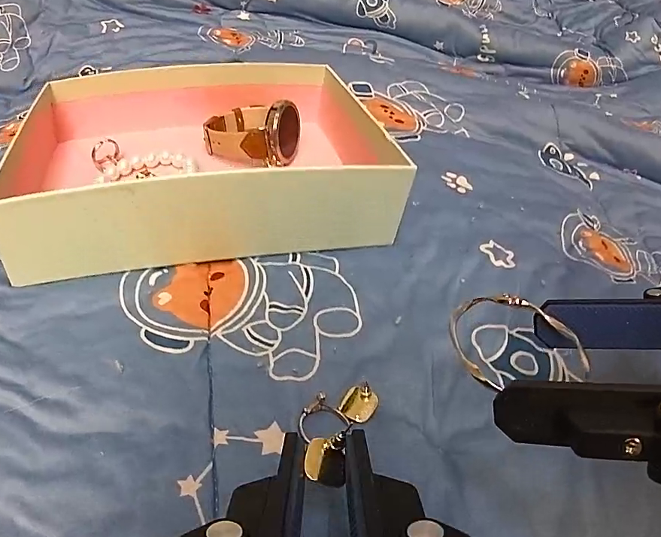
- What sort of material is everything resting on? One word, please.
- Fabric
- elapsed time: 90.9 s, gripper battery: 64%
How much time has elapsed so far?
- 90.9 s
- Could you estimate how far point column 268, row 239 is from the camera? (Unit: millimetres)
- 215 mm
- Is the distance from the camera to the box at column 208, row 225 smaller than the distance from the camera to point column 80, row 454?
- No
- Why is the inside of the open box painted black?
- The inside of the box is actually pink, not black.
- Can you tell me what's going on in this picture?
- Black robotic grippers are reaching toward jewelry lying on a blue cartoon-print cloth, near an open box that holds a watch and a pearl bracelet.
